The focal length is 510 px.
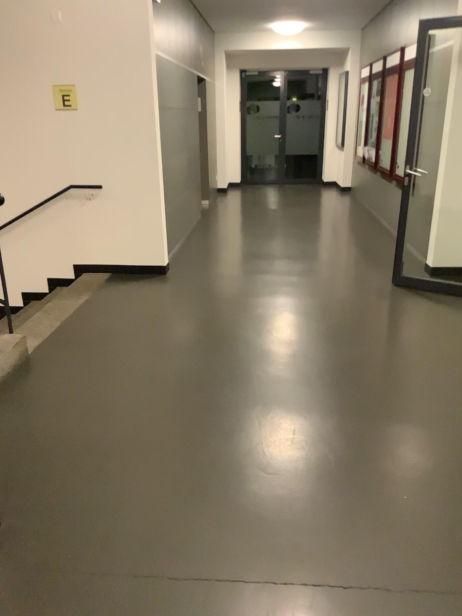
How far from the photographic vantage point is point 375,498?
209 cm

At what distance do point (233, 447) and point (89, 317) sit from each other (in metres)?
2.04

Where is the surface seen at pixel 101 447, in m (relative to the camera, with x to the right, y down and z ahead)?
(-0.62, 0.70, 2.44)

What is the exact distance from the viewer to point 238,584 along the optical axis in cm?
172

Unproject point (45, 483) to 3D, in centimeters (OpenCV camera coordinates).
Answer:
(-80, 79, 220)

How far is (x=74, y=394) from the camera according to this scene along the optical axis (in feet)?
9.55

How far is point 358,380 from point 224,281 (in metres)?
2.09

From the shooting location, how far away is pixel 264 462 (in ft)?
7.62

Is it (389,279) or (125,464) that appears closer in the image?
(125,464)

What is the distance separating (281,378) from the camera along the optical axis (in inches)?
121

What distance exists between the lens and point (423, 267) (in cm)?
459

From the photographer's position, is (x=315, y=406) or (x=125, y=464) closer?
(x=125, y=464)

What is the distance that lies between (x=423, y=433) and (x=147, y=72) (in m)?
3.82

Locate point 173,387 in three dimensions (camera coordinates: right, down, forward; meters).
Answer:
(-0.33, 0.51, 2.98)

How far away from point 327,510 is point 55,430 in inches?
55.0

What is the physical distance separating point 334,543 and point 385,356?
66.0 inches

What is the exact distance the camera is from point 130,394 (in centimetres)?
291

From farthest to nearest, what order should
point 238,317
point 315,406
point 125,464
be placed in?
1. point 238,317
2. point 315,406
3. point 125,464

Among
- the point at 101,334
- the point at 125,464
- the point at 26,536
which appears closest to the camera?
the point at 26,536

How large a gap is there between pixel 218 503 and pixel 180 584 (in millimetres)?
403

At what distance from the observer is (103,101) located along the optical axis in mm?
4844

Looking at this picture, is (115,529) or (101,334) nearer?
(115,529)

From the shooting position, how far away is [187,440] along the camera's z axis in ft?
8.19
